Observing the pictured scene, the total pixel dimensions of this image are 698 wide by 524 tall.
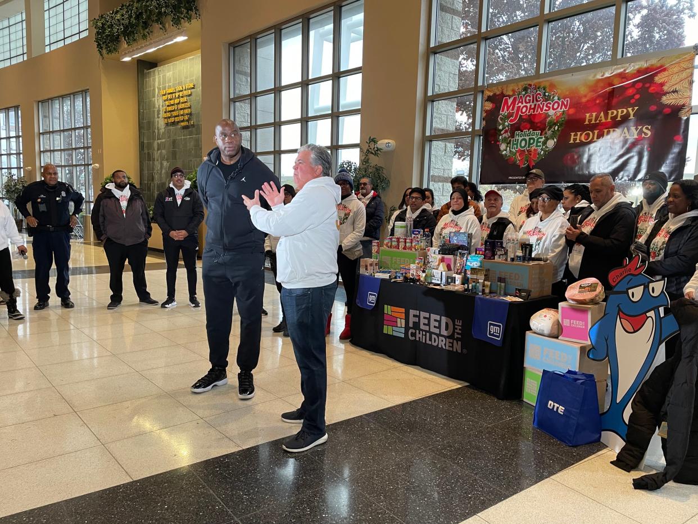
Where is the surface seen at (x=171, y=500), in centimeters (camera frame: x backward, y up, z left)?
(-224, -101, 75)

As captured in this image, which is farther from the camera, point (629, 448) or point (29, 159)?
point (29, 159)

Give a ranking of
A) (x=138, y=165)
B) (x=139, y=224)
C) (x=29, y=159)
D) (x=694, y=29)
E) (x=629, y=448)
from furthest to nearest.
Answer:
(x=29, y=159), (x=138, y=165), (x=139, y=224), (x=694, y=29), (x=629, y=448)

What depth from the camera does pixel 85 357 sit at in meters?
4.26

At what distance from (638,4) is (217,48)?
8.56m

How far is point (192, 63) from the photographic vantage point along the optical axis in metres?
13.4

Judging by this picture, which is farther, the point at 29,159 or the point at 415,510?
the point at 29,159

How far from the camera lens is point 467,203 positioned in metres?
4.69

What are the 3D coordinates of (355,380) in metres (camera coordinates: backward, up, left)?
(-3.84, -0.87, -0.05)

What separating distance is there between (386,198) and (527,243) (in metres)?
4.56

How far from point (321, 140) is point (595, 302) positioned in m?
7.31

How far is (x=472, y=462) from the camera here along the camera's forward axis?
2.65m

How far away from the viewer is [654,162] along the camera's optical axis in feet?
17.4

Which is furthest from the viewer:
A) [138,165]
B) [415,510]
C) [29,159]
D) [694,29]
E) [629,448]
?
[29,159]

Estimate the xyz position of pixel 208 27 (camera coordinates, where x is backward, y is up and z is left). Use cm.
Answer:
(-1166, 521, 312)

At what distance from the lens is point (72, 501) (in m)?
2.22

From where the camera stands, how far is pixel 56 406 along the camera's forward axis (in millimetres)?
3242

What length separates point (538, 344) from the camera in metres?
3.32

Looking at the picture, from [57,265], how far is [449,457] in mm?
5299

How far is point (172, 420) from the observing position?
3.07 meters

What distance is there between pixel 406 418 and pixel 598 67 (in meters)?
4.75

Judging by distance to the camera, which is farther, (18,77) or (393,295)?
(18,77)

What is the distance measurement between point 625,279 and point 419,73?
5533mm
